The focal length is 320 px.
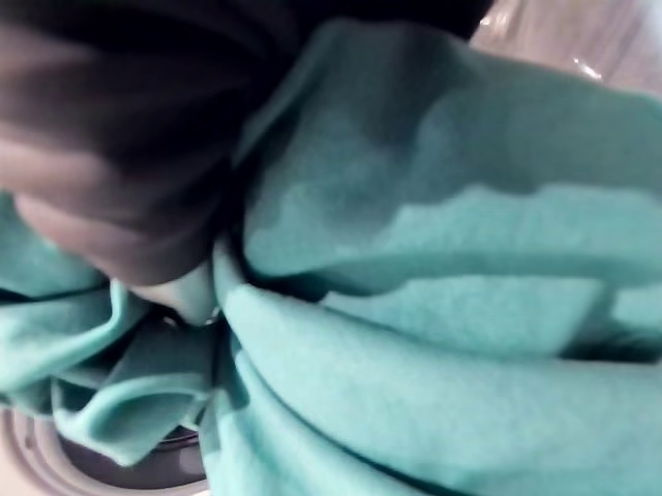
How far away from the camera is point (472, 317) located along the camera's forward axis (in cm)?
6.7

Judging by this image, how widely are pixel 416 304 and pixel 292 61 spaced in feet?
0.186

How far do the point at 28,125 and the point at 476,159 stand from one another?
80 mm

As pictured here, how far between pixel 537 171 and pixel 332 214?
43 mm

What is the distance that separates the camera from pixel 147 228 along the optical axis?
68 millimetres

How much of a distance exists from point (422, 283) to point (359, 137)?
0.111 ft

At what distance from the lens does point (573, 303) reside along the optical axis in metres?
0.065

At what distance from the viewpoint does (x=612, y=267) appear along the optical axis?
2.48 inches

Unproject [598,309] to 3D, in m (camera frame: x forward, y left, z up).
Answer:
(0.064, -0.054, -0.008)

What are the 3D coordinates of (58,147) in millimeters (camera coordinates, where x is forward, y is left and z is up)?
(53, 44, 20)

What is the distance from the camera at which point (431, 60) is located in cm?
7.1

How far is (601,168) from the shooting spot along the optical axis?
6.4 cm

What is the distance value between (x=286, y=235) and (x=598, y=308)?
2.53 inches

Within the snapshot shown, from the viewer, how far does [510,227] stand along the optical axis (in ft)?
0.214

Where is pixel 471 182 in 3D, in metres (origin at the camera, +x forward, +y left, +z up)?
(0.067, -0.030, 0.017)

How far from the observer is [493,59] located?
0.072m

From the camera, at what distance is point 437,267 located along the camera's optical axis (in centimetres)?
7.0

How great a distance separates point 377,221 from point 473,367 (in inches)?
1.36
